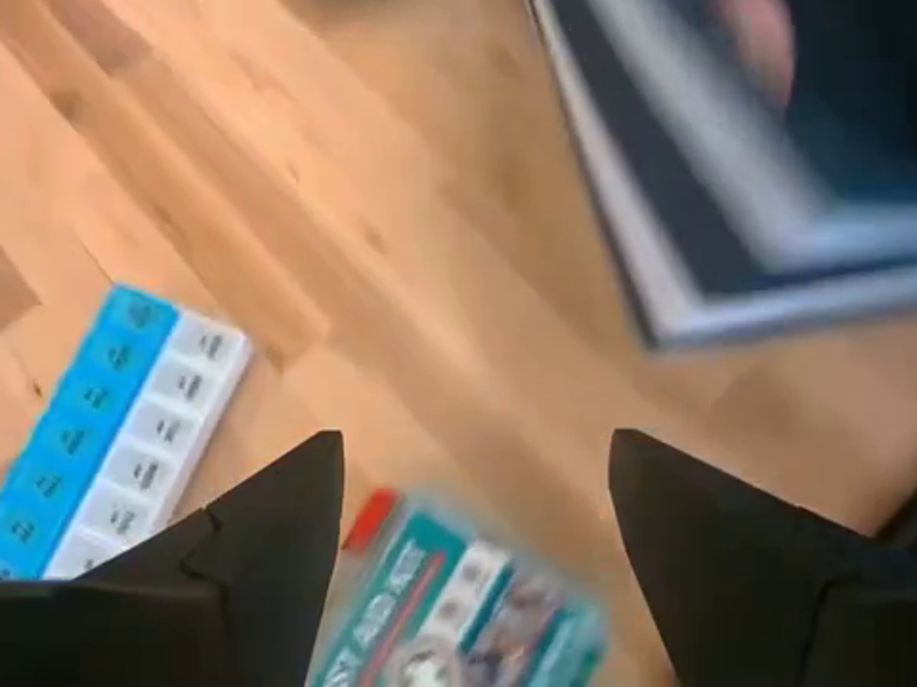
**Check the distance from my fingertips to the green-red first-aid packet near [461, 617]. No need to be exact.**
My estimate: 22 cm.

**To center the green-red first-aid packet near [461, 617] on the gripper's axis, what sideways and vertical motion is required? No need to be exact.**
Go 1 cm right and 17 cm down.

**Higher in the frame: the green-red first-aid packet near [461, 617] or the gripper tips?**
The gripper tips are higher in the frame.

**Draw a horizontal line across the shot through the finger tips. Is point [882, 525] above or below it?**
Point [882, 525] appears below the finger tips in the shot.

